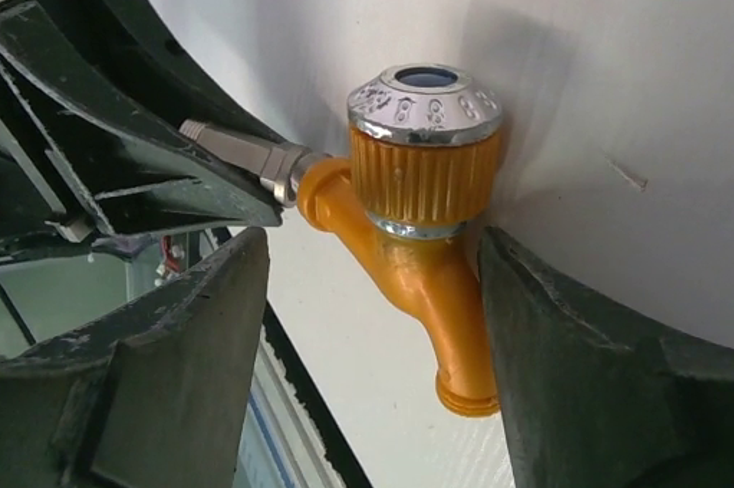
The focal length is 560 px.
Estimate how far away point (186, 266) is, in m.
0.463
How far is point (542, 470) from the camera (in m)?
0.094
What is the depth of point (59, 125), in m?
0.216
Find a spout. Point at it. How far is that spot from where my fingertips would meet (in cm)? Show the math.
Where the fingertips would meet: pixel (372, 237), depth ≈ 14.9 cm
Spout: pixel (427, 280), depth ≈ 14.5 cm
Ahead = object depth - fingertip depth = 14.5 - 14.9 = -0.4 cm
Right of the fingertips ≈ 1.4 cm
Down from the fingertips ≈ 1.1 cm
Distance = √(ahead² + right² + down²) = √((-0.4)² + 1.4² + 1.1²) = 1.8 cm
